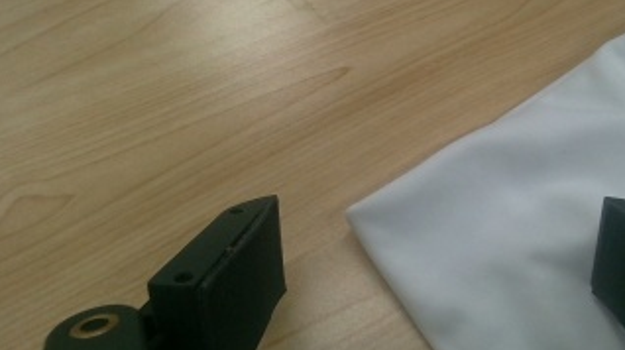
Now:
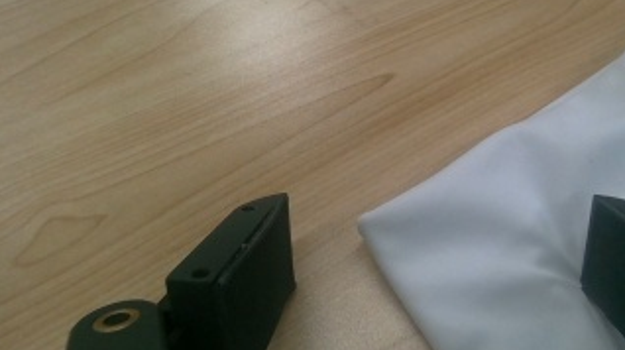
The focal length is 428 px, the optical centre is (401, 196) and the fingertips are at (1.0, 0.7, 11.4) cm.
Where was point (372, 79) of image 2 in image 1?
[330, 72]
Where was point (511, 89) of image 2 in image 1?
[460, 83]
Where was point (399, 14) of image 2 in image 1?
[359, 11]
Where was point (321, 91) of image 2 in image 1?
[281, 82]
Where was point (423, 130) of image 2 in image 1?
[375, 120]
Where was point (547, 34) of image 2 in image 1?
[497, 32]
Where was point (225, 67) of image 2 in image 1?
[191, 58]
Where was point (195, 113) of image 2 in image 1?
[161, 100]
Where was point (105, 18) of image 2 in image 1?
[75, 9]
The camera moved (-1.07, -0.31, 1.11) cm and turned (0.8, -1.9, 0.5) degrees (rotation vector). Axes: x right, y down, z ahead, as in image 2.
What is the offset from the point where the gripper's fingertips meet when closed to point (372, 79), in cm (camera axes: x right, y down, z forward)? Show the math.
In image 1: (330, 72)
Lens distortion: small
With the camera's turn undone = (330, 72) rotated by (-0.8, 1.9, -0.5) degrees = (344, 80)
Shift in x = 344 − 372 = -28 px
Pixels from centre = 344 − 401 = -57 px
Depth = (focal length × move right − pixels from centre × move ahead) / shift = (428 × (-1.07) − (-57) × 1.11) / (-28) = (-457.96 − (-63.27)) / (-28) = -394.69 / (-28) = 14.1 cm
Right of the camera = (x − centre x) × depth / focal length = (372 − 401) × 14.1 / 428 = -1.0 cm
Down from the camera = (y − centre y) × depth / focal length = (79 − 196) × 14.1 / 428 = -3.9 cm
From the fingertips = (right, down, depth) − fingertips = (-1.0, -3.9, 14.1) − (1.0, 0.7, 11.4) = (-2.0, -4.6, 2.7) cm
Between the fingers? no
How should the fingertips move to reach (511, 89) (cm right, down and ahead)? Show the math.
In image 1: (460, 83)
Lens distortion: small
With the camera's turn undone = (460, 83) rotated by (-0.8, 1.9, -0.5) degrees = (473, 88)
Shift in x = 473 − 511 = -38 px
Pixels from centre = 473 − 401 = 72 px
Depth = (focal length × move right − pixels from centre × move ahead) / shift = (428 × (-1.07) − 72 × 1.11) / (-38) = (-457.96 − 79.92) / (-38) = -537.88 / (-38) = 14.2 cm
Right of the camera = (x − centre x) × depth / focal length = (511 − 401) × 14.2 / 428 = 3.6 cm
Down from the camera = (y − centre y) × depth / focal length = (89 − 196) × 14.2 / 428 = -3.5 cm
From the fingertips = (right, down, depth) − fingertips = (3.6, -3.5, 14.2) − (1.0, 0.7, 11.4) = (2.6, -4.2, 2.8) cm
Between the fingers? no
